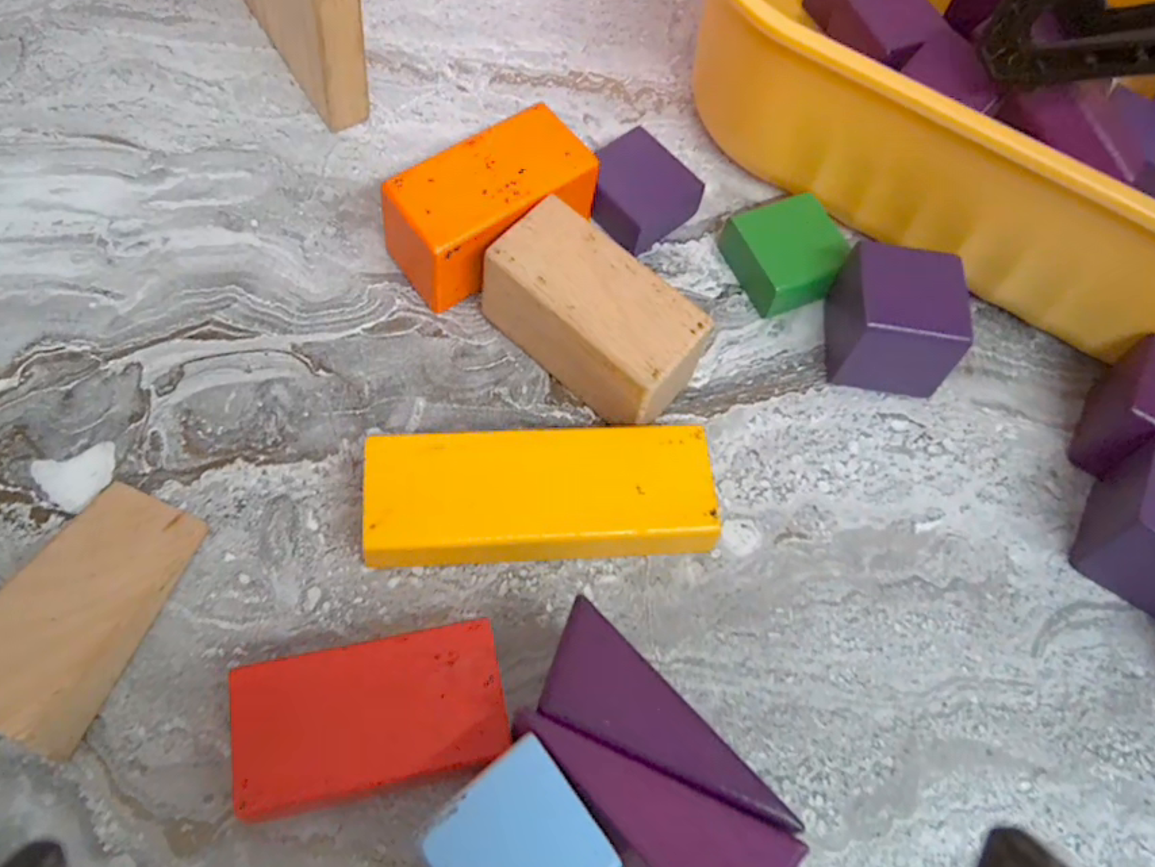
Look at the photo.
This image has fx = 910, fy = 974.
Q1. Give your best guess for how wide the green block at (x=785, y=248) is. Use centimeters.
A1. 3.4 centimeters.

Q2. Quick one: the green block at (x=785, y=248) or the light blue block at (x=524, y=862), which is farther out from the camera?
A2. The green block.

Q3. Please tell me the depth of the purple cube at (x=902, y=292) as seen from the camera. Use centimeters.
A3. 25.3 centimeters.

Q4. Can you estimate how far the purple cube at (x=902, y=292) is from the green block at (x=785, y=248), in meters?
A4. 0.038 meters.

